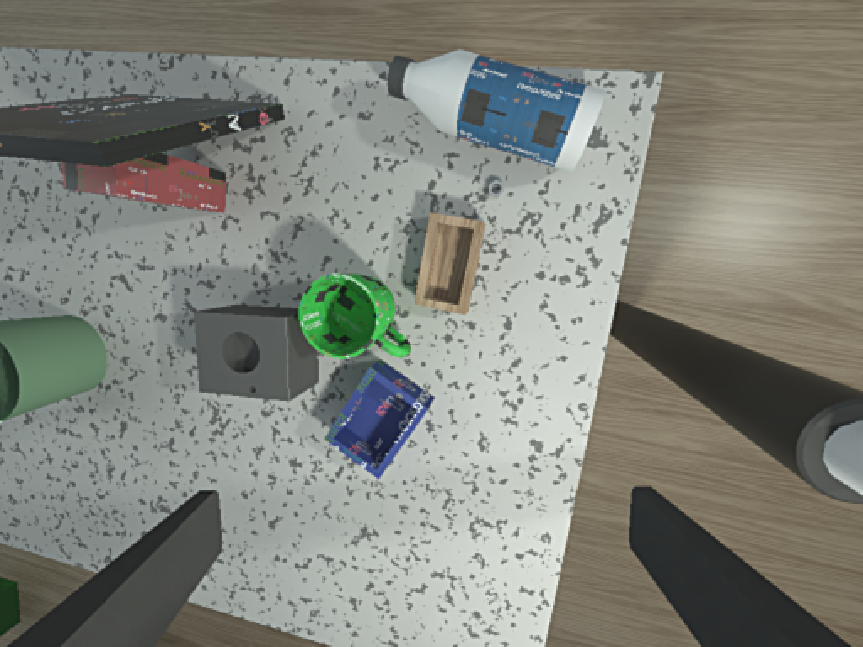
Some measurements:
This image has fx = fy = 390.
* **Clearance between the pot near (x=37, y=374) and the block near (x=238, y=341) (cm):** 17.4cm
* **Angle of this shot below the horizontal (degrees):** 76°
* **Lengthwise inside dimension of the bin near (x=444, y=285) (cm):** 6.8cm
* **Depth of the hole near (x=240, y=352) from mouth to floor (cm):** 1.4cm
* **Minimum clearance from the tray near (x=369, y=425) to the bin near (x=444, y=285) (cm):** 7.3cm
